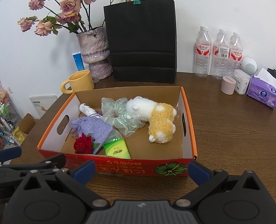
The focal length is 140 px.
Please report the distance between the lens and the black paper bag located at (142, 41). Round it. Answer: roughly 47 cm
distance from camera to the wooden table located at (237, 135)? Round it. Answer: roughly 31 cm
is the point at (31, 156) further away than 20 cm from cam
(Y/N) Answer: Y
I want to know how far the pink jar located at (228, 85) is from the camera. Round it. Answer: roughly 43 cm
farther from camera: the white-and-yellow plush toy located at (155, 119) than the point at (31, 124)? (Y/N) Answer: N
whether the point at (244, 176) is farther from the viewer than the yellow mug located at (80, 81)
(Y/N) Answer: N
